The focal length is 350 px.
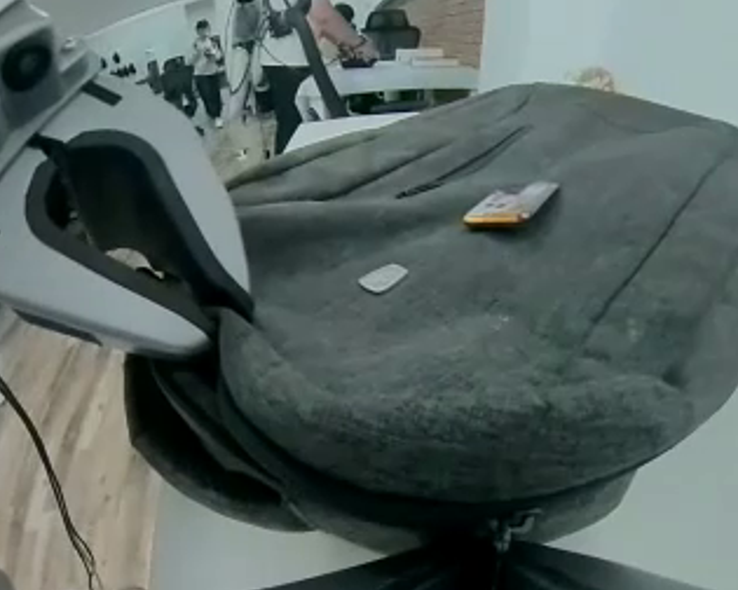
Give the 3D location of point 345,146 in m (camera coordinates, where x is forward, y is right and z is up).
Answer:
(0.300, -0.023, 0.122)

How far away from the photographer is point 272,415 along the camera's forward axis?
11.1cm

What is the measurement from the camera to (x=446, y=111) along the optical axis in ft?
1.09

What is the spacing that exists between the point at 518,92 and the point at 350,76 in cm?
164.4

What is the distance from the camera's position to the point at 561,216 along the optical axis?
17.5 centimetres

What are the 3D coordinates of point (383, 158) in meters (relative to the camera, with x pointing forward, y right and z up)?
(0.276, 0.007, 0.105)

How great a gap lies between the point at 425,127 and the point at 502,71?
3.177 ft

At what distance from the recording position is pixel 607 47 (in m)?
0.74

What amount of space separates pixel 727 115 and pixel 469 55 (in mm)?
1619

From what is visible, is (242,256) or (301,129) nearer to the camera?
(242,256)

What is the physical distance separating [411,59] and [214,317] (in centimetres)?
225.4

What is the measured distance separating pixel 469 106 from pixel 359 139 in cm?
11.7

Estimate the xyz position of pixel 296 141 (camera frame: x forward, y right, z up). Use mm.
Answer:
(577, -121, 240)

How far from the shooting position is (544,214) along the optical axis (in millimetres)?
183

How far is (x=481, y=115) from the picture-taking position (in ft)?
1.02

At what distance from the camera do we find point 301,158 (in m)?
0.29

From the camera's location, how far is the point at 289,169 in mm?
280

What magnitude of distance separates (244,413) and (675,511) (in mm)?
174

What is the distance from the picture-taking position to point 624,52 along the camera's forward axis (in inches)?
26.84
